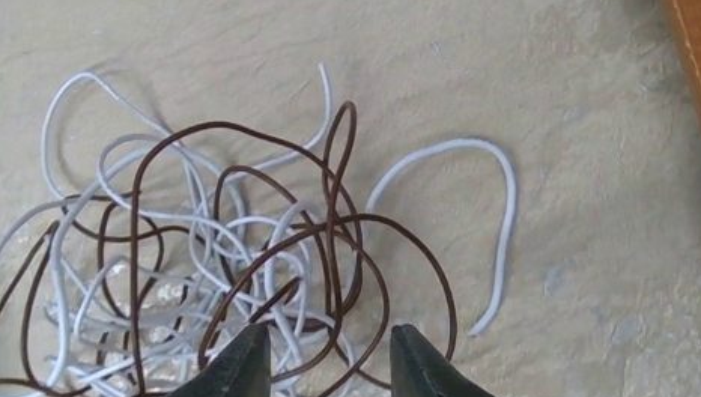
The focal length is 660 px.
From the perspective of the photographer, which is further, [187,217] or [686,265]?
[187,217]

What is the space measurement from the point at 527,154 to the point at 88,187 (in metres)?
0.156

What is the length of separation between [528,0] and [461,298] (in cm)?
9.8

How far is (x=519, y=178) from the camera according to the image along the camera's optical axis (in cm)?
21.5

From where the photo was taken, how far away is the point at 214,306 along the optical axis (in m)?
0.227

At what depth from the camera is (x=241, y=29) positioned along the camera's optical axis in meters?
0.237

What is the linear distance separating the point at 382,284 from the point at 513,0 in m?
0.101

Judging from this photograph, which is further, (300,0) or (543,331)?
(300,0)

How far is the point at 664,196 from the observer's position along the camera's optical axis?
206 mm

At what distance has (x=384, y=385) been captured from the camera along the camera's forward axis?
214mm

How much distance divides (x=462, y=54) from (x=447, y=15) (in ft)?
0.046

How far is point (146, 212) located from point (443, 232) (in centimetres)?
10.7

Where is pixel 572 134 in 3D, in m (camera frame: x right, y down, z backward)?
(0.070, -0.020, -0.212)

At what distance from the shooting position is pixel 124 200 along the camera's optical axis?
0.779 feet

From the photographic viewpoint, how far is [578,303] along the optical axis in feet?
0.686

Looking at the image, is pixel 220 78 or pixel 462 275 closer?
pixel 462 275

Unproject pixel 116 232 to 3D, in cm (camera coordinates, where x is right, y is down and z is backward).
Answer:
(-8.7, 1.3, -24.2)

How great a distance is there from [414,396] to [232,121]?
0.513 feet

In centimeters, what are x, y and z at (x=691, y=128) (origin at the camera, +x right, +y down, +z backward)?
(10.5, -2.1, -20.6)

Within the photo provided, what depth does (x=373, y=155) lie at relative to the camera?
22.5 centimetres

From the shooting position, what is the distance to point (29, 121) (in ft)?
0.827
